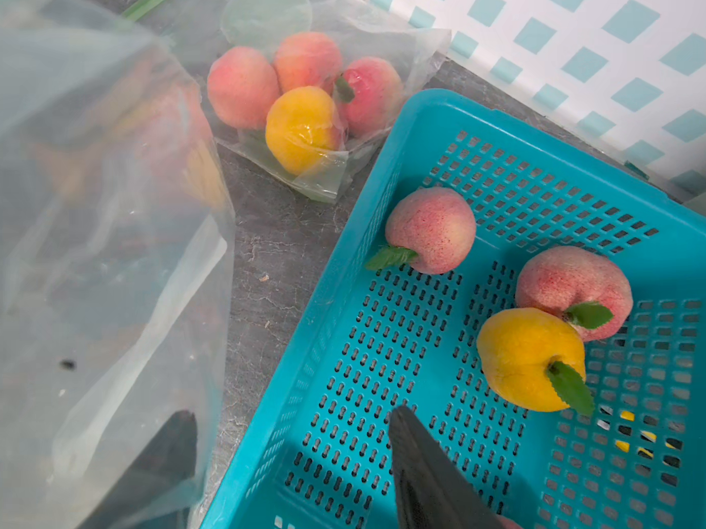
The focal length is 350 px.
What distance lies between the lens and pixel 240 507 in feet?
0.633

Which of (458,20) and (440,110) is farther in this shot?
(458,20)

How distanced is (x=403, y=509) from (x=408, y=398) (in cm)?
24.5

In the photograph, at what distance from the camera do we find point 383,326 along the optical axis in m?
0.333

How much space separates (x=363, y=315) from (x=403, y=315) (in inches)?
1.49

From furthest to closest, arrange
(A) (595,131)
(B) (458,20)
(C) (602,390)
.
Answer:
1. (A) (595,131)
2. (B) (458,20)
3. (C) (602,390)

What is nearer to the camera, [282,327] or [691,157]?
[282,327]

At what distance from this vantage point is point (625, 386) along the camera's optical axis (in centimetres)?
31.8

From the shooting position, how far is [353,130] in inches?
12.87

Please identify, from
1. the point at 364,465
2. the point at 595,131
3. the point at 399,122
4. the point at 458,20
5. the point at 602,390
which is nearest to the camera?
the point at 399,122

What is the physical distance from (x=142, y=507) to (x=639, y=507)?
1.052 feet

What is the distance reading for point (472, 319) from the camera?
1.172ft

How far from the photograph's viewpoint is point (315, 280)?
32.9 cm

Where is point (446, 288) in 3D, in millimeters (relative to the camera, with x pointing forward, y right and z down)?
(361, 87, 20)

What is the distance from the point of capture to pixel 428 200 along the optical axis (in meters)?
0.303

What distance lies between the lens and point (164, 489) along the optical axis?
0.080m

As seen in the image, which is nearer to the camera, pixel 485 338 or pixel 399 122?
pixel 399 122

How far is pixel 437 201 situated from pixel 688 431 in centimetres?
21.0

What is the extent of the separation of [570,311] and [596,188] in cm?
9.2

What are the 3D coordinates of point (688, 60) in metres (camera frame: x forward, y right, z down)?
(0.393, 0.322, -0.188)

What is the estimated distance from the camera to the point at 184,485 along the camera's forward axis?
9.3 centimetres

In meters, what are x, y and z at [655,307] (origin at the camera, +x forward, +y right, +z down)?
(0.329, 0.238, 0.030)

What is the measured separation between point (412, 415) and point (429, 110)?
0.244 m
